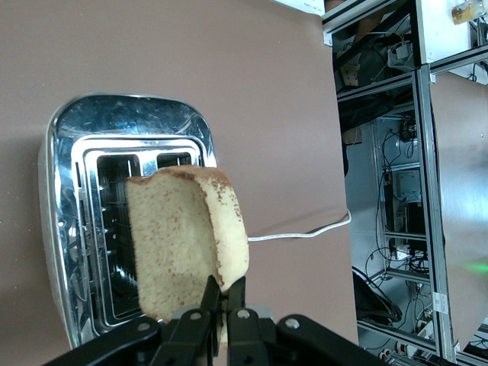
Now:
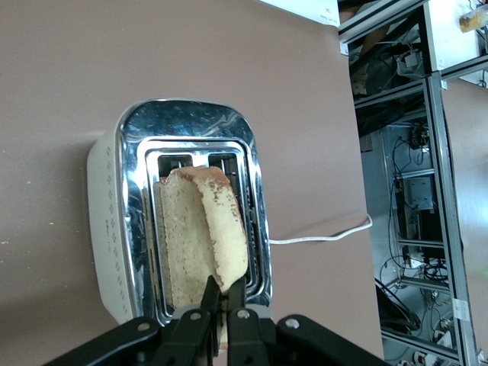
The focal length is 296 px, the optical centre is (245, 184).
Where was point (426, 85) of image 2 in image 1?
[415, 78]
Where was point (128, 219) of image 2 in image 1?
[61, 224]
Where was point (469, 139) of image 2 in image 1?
[456, 134]
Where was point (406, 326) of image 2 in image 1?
[387, 318]
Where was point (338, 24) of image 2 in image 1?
[322, 13]
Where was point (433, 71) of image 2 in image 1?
[422, 64]
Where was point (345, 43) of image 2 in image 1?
[329, 33]
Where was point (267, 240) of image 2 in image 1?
hidden
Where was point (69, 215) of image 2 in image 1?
[18, 213]
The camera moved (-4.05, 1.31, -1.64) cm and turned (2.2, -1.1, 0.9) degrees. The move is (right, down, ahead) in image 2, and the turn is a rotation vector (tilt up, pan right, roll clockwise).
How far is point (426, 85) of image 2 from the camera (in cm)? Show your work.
Match in image 1: (415, 78)
Lens distortion: small
Without the rotation = (415, 78) rotated by (-2.2, 1.1, -0.9) degrees = (419, 87)
Shift in x = 419 - 426 = -7 px, too small to triangulate
Depth ≈ 117.7 cm
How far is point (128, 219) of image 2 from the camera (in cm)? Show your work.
Match in image 1: (61, 224)
Lens distortion: small
Without the rotation = (61, 224) rotated by (-2.2, 1.1, -0.9) degrees = (68, 238)
Shift in x = 68 - 128 = -60 px
Pixels from centre = 68 - 245 = -177 px
Depth = (focal length * move right - pixels from centre * move ahead) / shift = (296 * (-4.05) - (-177) * (-1.64)) / (-60) = (-1198.8 - 290.28) / (-60) = -1489.08 / (-60) = 24.8 cm
